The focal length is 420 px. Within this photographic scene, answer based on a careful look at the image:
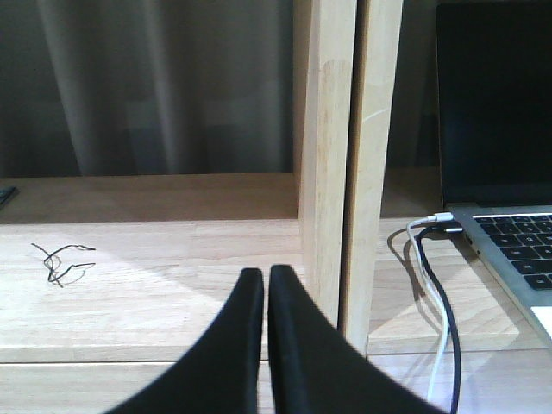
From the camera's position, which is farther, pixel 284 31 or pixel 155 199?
pixel 284 31

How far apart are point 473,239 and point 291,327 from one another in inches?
14.68

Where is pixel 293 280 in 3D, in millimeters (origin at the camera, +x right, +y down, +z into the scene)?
(7, 23, 106)

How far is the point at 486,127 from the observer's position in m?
0.466

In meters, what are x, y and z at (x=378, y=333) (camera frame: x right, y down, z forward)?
(0.085, 0.109, 0.325)

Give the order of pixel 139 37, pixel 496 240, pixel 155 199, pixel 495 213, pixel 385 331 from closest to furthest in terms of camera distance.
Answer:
pixel 385 331 < pixel 496 240 < pixel 495 213 < pixel 155 199 < pixel 139 37

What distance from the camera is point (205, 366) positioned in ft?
0.234

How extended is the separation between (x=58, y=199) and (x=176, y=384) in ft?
1.705

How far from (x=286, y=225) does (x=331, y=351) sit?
1.250 ft

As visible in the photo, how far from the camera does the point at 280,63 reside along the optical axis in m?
0.595

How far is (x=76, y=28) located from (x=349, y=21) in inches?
18.61

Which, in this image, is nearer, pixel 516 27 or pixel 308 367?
pixel 308 367

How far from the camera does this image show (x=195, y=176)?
0.586 meters

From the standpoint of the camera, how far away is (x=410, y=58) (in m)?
0.565

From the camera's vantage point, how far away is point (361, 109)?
0.242 meters

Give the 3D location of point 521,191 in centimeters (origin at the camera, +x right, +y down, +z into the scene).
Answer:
(27.6, 0.2, 46.7)

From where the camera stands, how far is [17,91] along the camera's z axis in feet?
2.014

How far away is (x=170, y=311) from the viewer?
1.131 feet

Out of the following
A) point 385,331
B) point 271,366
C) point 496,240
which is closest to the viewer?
point 271,366

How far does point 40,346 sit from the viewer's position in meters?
0.317

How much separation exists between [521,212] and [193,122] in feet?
1.414

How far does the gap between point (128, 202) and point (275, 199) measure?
0.576 ft
